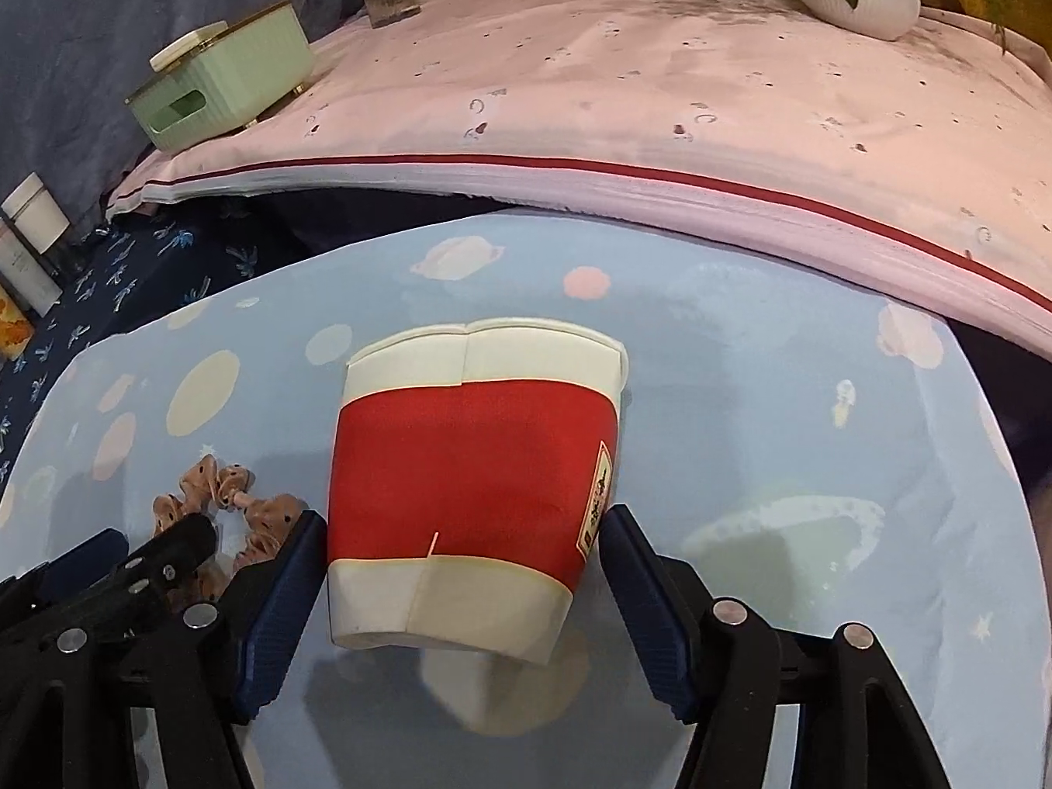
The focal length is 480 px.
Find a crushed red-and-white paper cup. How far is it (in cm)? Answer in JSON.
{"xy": [474, 473], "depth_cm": 10.4}
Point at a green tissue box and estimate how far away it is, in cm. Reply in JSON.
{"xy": [222, 77], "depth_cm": 33.6}
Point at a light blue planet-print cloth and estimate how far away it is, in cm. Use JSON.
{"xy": [773, 419], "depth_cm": 13.2}
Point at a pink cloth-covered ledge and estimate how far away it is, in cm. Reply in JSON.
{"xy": [617, 93], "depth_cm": 19.6}
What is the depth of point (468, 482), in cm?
10.4
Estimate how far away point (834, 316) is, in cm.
14.4
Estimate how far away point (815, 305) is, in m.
0.15
